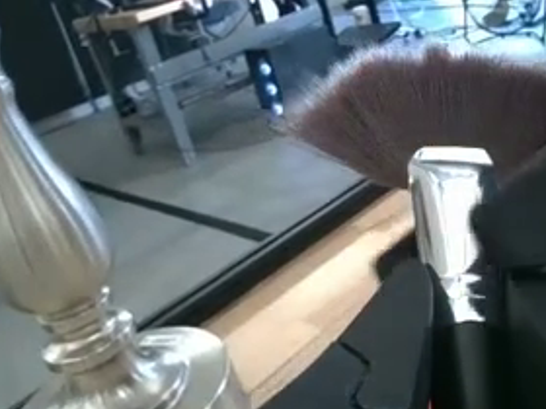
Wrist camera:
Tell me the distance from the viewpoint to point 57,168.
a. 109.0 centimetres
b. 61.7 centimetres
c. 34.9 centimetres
c.
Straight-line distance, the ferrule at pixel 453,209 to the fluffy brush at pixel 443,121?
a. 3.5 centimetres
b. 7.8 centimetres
a.
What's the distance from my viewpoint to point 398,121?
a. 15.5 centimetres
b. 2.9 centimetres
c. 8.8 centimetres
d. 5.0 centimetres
a.
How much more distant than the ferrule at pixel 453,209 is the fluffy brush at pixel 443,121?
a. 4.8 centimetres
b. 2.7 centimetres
b.
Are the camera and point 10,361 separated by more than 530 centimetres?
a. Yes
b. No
b.
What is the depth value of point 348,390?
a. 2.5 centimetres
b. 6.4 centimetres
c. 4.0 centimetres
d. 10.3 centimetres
b.
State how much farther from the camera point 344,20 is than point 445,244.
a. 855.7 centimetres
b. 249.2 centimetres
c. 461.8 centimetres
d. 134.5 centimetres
c.
